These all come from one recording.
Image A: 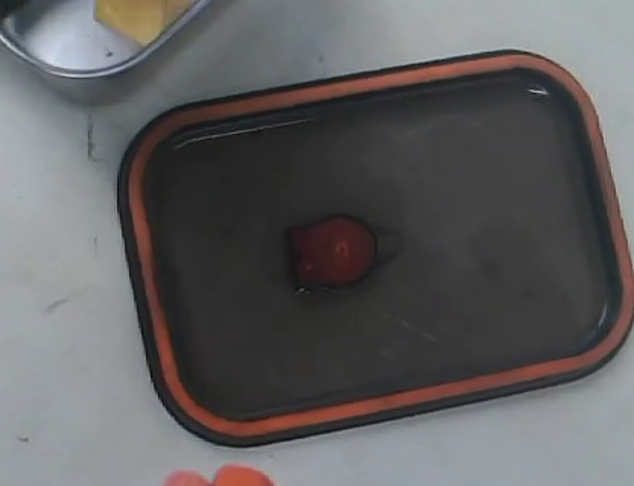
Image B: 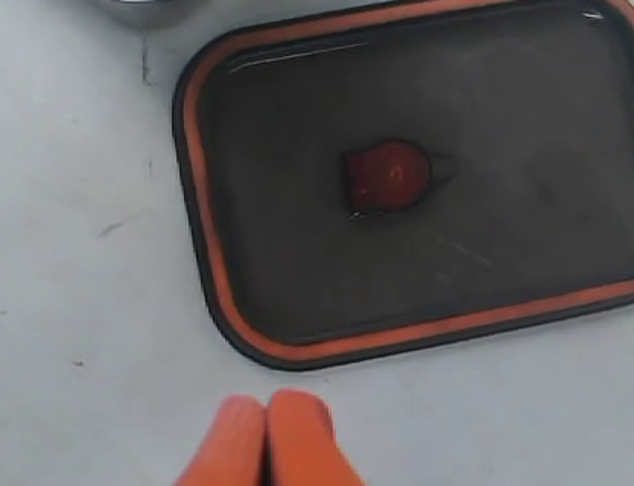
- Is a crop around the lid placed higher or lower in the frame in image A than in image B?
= lower
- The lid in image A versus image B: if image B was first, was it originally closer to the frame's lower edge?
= no
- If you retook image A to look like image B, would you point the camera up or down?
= down
